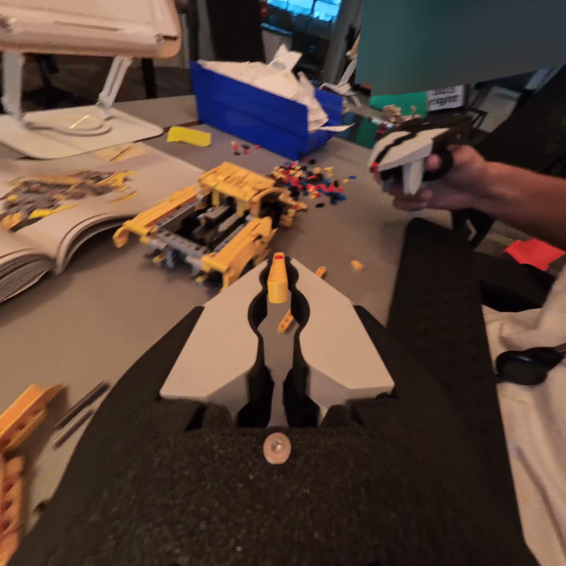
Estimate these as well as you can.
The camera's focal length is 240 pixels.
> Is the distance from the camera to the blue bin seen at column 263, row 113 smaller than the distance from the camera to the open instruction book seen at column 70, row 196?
no
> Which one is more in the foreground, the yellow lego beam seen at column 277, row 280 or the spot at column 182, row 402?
The spot at column 182, row 402 is in front.
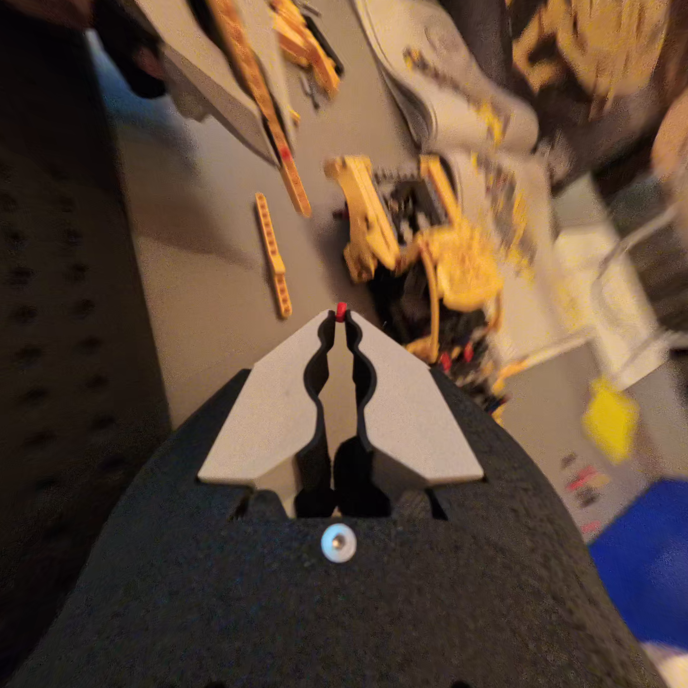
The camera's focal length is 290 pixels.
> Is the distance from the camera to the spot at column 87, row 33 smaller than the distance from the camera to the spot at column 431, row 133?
yes
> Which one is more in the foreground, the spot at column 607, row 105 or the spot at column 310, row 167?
The spot at column 310, row 167 is in front.
